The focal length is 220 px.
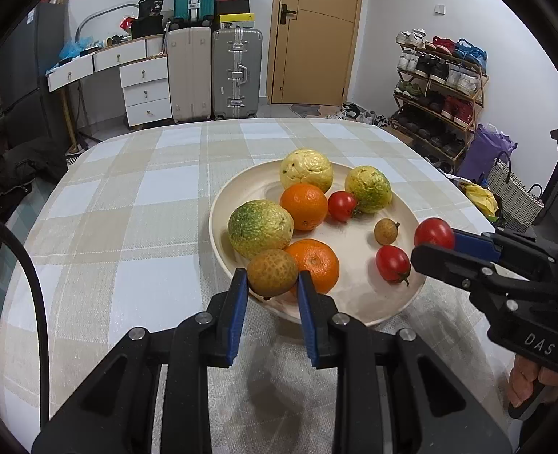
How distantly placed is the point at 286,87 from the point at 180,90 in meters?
1.097

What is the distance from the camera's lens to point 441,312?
0.151 meters

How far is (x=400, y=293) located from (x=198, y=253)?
16.7 cm

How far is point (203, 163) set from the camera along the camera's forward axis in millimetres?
278

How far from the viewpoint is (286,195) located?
7.14 inches

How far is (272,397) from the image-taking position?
0.350ft

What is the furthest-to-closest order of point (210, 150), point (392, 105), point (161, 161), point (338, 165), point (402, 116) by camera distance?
point (392, 105)
point (402, 116)
point (210, 150)
point (161, 161)
point (338, 165)

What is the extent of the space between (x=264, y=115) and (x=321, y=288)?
73.15 inches

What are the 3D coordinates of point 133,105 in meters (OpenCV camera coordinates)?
(-1.008, -0.838, 1.137)

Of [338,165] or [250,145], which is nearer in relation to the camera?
[338,165]

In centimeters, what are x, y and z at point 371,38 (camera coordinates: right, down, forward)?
(96.7, -188.5, 150.3)

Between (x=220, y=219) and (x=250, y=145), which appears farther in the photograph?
(x=250, y=145)

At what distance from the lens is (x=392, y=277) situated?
0.515 feet

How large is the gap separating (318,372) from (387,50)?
2.371 meters

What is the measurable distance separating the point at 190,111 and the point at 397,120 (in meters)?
1.533

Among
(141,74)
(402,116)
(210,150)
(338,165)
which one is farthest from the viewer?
(402,116)

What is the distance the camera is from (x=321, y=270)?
136 mm

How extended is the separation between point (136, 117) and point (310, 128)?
4.817ft

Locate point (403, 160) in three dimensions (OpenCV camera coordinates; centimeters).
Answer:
(23.4, -12.1, 35.9)

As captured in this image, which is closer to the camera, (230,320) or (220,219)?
(230,320)

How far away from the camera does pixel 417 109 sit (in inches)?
51.69

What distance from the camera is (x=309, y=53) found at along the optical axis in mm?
1668

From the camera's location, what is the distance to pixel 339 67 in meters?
1.853
